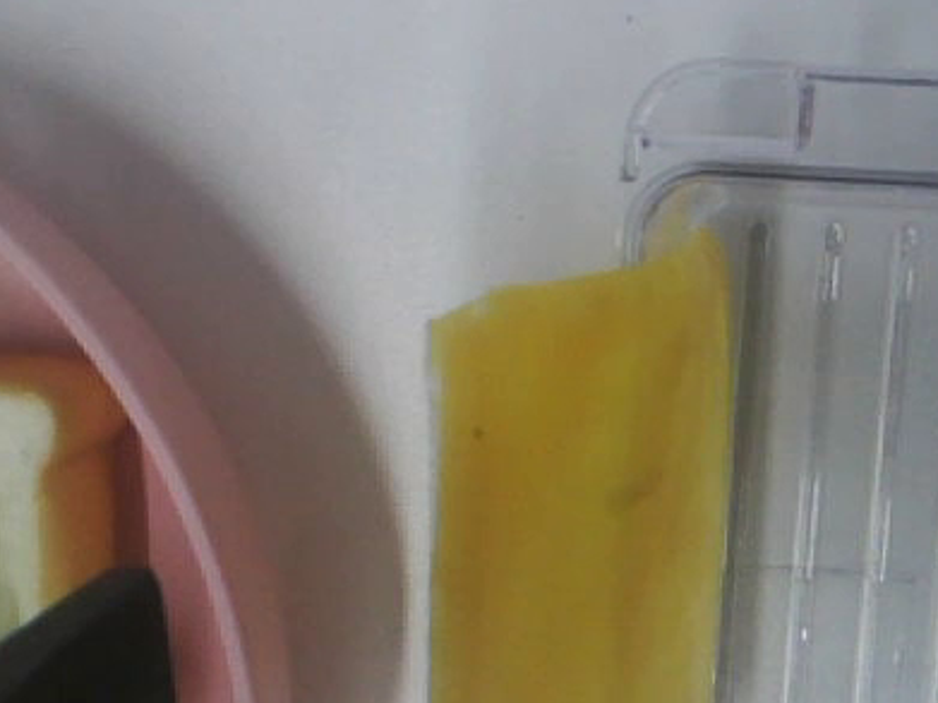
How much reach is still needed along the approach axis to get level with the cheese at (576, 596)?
~1.1 centimeters.
